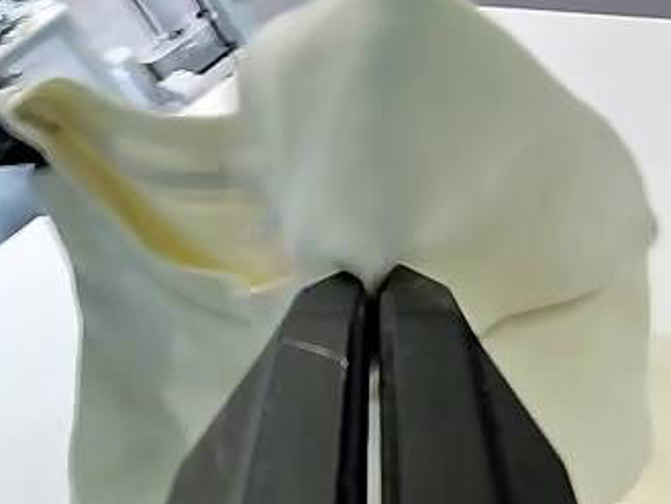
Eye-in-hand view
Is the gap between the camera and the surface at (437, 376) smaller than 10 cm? Yes.
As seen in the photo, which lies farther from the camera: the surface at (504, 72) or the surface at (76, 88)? surface at (76, 88)
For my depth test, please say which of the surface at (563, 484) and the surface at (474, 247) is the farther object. surface at (474, 247)
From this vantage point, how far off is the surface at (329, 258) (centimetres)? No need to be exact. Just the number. 10
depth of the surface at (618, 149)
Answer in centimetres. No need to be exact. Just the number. 12
